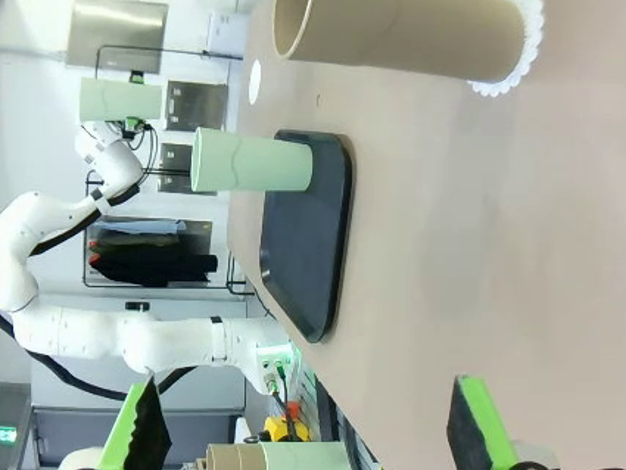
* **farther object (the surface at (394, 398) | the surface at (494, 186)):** surface at (394, 398)
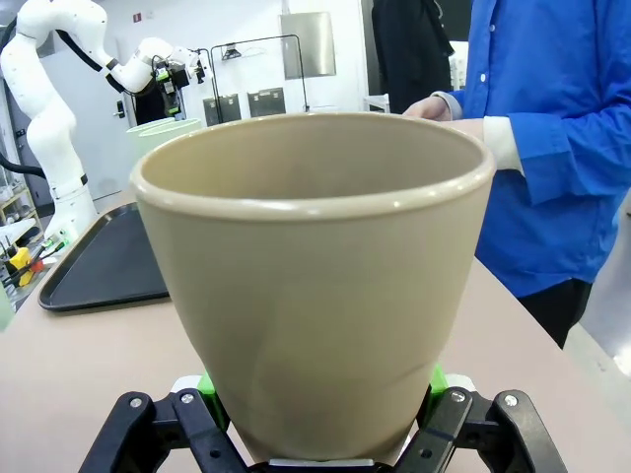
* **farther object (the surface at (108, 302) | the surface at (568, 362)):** surface at (108, 302)
